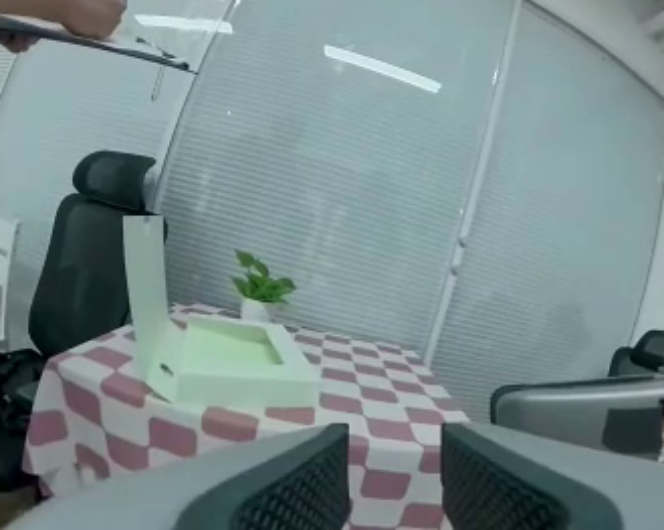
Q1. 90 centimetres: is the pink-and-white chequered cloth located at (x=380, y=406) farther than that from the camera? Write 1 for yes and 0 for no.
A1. 0

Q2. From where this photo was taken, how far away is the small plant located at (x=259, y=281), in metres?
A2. roughly 0.899 metres

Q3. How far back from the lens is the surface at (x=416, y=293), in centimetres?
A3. roughly 106.4 centimetres

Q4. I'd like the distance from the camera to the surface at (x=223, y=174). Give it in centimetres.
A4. roughly 105.3 centimetres

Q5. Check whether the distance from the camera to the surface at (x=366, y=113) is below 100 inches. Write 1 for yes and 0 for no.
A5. 1

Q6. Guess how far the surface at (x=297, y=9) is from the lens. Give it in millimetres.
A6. roughly 1011 millimetres

